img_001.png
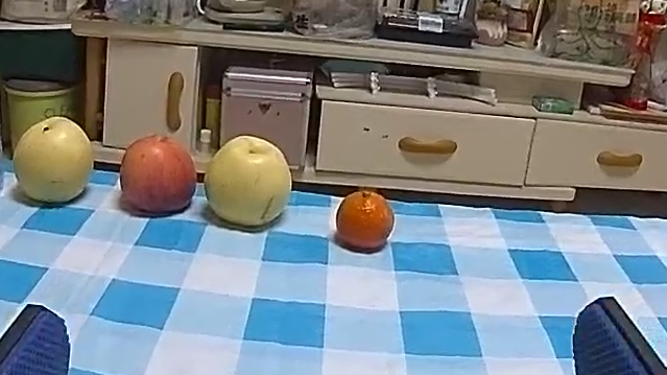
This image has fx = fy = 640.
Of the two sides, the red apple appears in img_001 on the left.
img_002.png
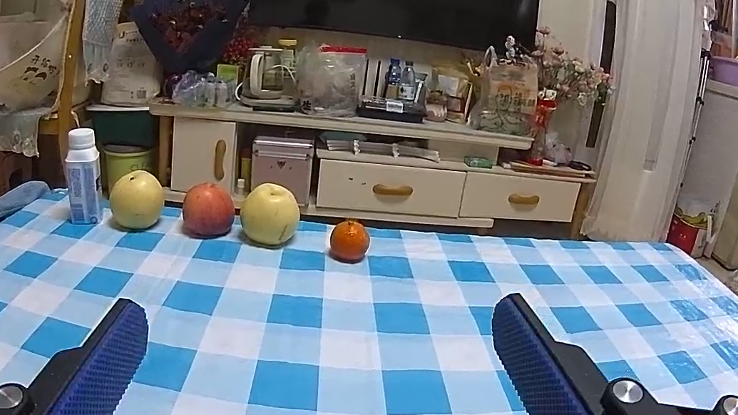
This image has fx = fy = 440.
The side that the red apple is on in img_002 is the left.
